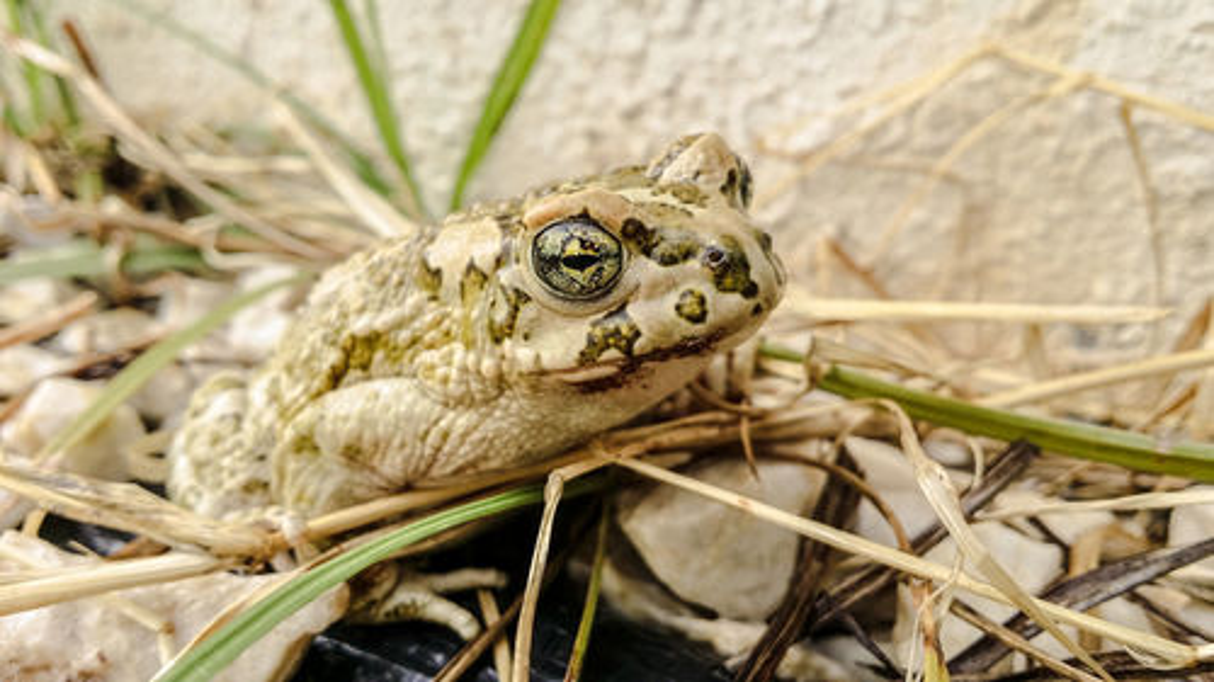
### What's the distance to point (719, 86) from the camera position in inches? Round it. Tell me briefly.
The depth of point (719, 86) is 7 inches.

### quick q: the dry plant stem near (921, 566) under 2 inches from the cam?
No

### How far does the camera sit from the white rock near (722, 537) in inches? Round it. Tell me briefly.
Looking through the camera, the white rock near (722, 537) is about 5 inches away.

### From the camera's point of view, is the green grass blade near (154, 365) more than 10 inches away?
No

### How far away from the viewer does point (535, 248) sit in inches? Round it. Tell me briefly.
Point (535, 248) appears at a camera distance of 4 inches.

